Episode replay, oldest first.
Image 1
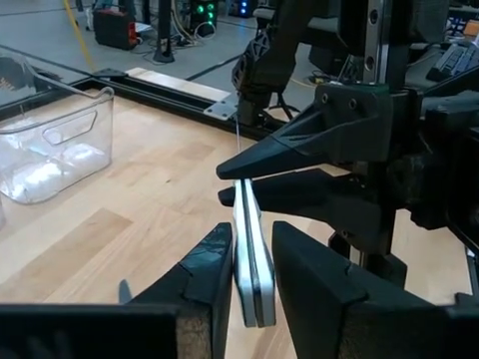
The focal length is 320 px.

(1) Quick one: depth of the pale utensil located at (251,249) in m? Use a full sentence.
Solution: The z-distance from the camera to the pale utensil located at (251,249) is 0.094 meters.
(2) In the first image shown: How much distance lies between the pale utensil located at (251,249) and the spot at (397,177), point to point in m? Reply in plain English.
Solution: Straight-line distance, the pale utensil located at (251,249) to the spot at (397,177): 0.099 meters.
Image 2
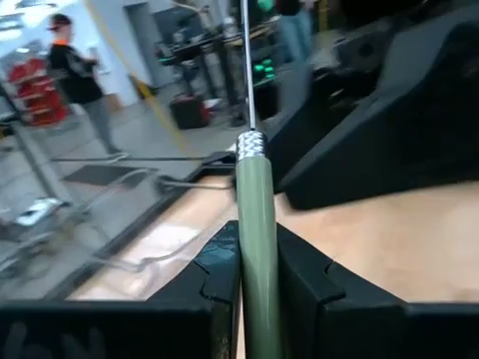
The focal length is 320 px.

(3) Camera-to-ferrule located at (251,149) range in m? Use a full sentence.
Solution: The range from the camera to the ferrule located at (251,149) is 0.096 meters.
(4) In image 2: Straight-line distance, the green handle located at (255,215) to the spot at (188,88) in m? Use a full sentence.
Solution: From the green handle located at (255,215) to the spot at (188,88) it is 4.416 meters.
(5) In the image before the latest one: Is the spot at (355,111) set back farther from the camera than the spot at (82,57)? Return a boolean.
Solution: False
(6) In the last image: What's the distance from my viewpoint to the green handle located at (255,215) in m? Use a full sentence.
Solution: Along the camera's viewing axis, the green handle located at (255,215) is 0.086 meters out.
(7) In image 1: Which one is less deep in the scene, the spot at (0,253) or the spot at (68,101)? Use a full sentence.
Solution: When the spot at (0,253) and the spot at (68,101) are compared by distance to the camera, the closer is the spot at (0,253).
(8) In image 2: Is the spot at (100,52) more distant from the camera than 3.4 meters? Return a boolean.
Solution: True
